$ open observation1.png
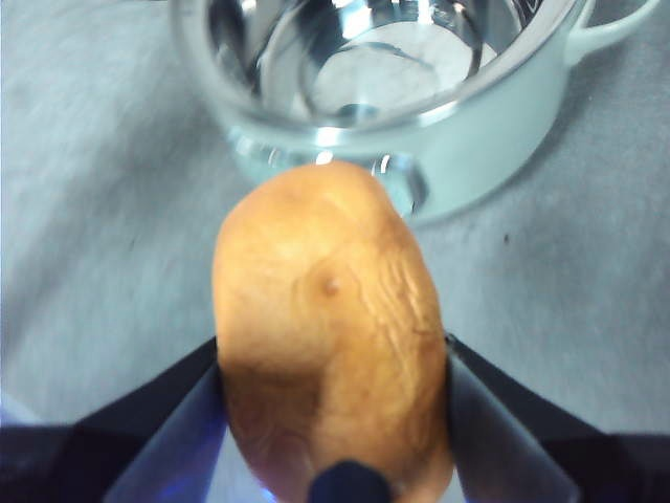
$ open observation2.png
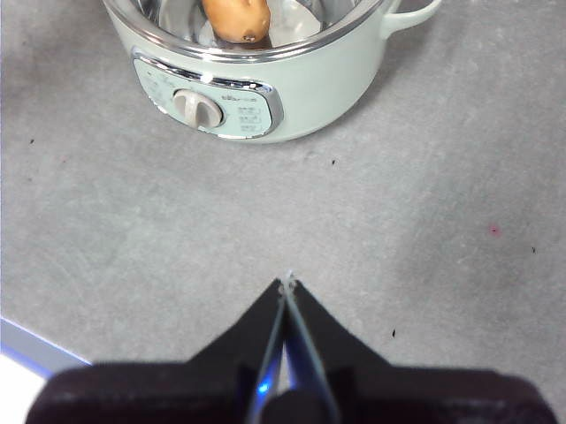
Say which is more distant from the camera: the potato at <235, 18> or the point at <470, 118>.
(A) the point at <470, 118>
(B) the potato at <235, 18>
A

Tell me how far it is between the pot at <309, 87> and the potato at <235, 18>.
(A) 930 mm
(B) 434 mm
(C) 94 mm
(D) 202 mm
C

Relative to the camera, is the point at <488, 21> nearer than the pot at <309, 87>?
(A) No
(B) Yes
A

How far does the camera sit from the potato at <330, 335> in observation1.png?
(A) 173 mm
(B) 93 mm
B

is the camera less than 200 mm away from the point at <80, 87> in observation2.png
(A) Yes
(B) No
B

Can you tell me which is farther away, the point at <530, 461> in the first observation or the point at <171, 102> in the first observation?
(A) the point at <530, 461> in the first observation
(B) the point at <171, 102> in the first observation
B

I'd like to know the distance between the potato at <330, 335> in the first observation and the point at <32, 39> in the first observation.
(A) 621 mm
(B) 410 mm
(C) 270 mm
A

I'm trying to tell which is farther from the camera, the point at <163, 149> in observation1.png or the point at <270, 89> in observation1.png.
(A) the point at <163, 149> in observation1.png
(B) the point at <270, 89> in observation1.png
A

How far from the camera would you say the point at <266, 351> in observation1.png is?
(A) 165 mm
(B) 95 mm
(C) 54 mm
B

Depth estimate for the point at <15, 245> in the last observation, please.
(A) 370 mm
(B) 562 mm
A

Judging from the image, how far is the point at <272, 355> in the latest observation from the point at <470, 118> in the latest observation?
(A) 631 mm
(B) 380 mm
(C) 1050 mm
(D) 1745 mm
B

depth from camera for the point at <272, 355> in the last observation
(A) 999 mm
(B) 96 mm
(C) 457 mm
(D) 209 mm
B

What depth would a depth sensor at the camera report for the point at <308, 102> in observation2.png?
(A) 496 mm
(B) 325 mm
B

